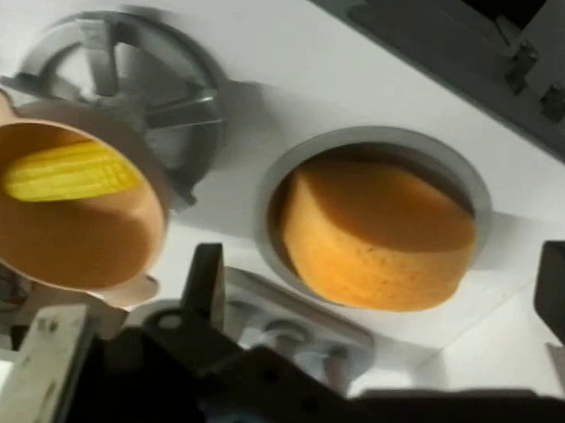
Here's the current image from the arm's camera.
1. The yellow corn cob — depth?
321 millimeters
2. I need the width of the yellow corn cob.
32 millimeters
